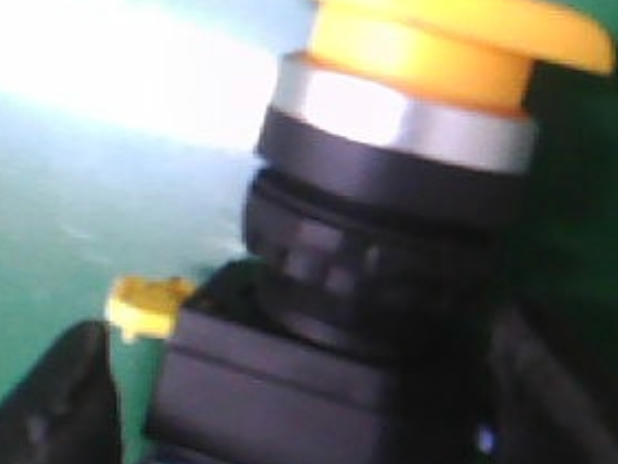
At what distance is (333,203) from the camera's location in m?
0.10

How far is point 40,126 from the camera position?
129 mm

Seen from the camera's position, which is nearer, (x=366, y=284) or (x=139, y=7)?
(x=366, y=284)

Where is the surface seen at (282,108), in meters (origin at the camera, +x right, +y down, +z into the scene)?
(-0.003, -0.012, 0.105)

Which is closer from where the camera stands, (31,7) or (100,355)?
(100,355)

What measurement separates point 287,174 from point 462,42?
0.84 inches

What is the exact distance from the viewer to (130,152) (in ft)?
0.42

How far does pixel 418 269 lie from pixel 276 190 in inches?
0.62

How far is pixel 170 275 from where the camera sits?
130 mm

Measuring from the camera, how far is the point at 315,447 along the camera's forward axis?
102 mm

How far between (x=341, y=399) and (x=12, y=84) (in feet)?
0.19

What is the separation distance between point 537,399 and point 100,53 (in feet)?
0.21

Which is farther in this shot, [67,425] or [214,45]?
[214,45]

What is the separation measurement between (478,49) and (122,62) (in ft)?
0.15

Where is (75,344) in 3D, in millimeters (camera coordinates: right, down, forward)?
(-23, 11, 108)

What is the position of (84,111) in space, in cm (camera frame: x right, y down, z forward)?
(-2.7, -1.4, 12.8)

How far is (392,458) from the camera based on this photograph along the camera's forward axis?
101 millimetres

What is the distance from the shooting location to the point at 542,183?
0.12 metres

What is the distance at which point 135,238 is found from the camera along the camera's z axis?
0.425 ft

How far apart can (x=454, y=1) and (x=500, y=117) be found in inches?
0.48

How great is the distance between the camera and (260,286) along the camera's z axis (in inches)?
4.20
